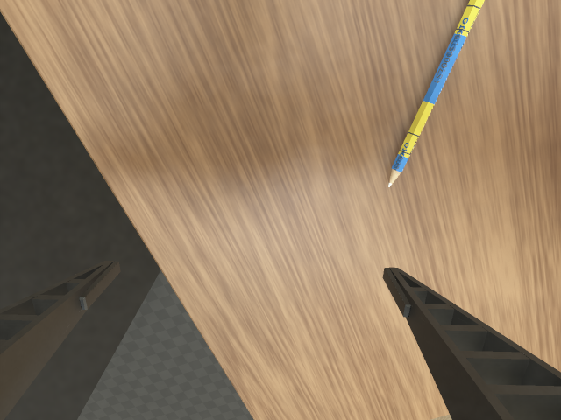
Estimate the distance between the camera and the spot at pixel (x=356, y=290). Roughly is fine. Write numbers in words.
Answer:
Two hundred thirty-six millimetres.
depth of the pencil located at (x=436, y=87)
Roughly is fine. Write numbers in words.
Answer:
One hundred seventy-nine millimetres.
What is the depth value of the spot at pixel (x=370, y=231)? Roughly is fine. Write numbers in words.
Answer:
Two hundred nineteen millimetres.
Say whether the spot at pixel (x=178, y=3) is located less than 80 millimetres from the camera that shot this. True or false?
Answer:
False.
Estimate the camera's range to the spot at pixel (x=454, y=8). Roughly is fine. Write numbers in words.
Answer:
One hundred seventy-one millimetres.
